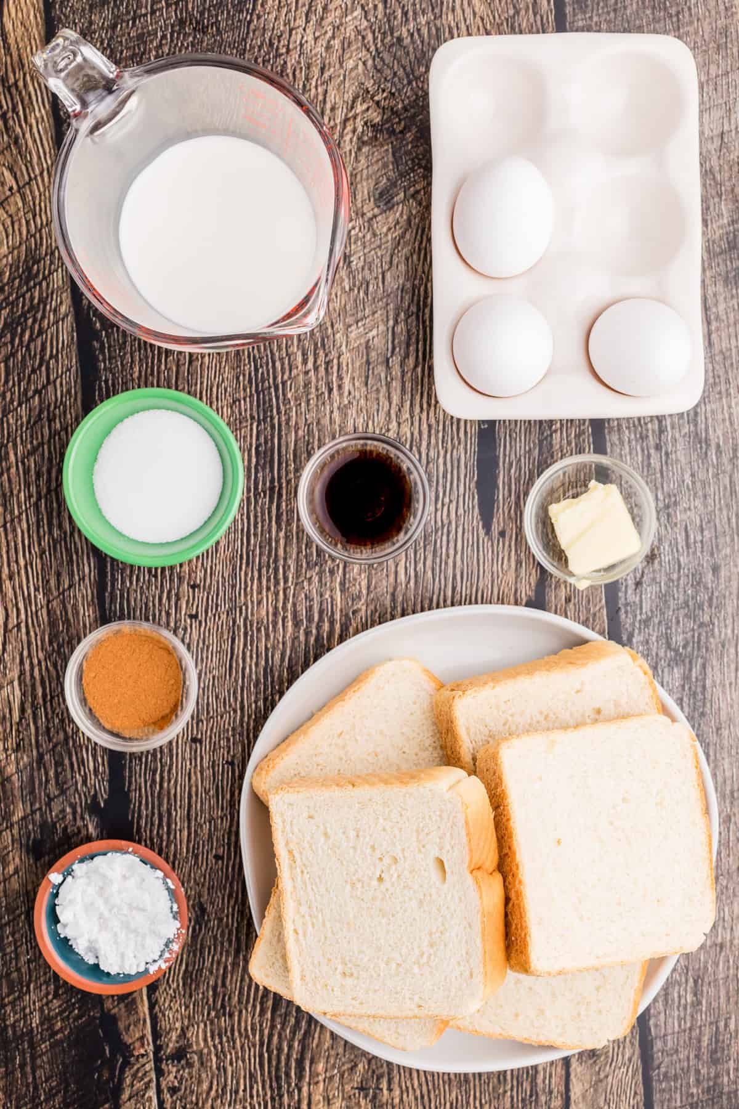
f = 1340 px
Give your best guess for how wide the white egg carton at pixel 595,190 is.
1. 4.8 in
2. 2.3 in
-> 1. 4.8 in
I'm about to grab the green bowl at pixel 88,456. How wide is it?
1. 5.0 in
2. 1.4 in
3. 3.3 in
4. 2.1 in
-> 3. 3.3 in
check: width of the white plate at pixel 449,661 < 12 in?
1. Yes
2. No
-> 1. Yes
Ignore everything else; how wide is the glass measuring cup at pixel 153,127?
1. 4.7 in
2. 8.1 in
-> 1. 4.7 in
